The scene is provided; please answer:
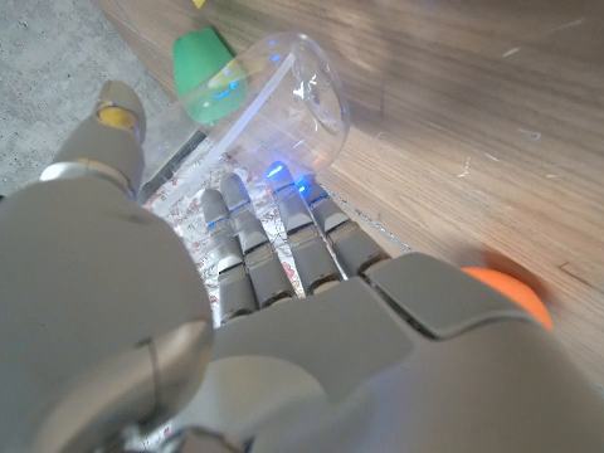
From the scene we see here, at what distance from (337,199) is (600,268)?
0.256m

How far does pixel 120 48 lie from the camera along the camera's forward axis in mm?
675

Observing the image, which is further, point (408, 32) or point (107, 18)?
point (107, 18)

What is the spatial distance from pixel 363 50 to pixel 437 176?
3.51 inches

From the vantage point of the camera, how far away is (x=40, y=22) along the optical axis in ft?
1.803

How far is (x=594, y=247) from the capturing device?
0.502ft

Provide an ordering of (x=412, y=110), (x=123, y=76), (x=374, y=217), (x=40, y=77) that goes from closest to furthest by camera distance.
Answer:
(x=412, y=110) < (x=374, y=217) < (x=40, y=77) < (x=123, y=76)

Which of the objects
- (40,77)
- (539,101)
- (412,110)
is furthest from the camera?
(40,77)

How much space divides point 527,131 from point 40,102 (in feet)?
2.913

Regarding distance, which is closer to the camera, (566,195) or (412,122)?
(566,195)

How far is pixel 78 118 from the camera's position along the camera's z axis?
679 mm

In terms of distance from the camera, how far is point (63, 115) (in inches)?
25.67

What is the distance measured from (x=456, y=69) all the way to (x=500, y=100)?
22 millimetres

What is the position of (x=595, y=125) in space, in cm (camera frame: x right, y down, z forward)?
(10.4, -3.3, 11.3)

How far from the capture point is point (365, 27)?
0.149 meters

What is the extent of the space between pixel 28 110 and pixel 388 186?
0.817 m

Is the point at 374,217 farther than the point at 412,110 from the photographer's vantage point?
Yes

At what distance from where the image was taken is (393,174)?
9.27 inches

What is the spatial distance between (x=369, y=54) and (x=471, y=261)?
177mm

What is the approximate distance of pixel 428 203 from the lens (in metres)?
0.232

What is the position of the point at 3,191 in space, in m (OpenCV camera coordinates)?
(-0.751, -0.080, 0.635)

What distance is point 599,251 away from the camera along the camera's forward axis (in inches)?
6.02

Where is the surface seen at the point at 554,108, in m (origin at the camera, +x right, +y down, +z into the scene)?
(0.094, -0.041, 0.118)
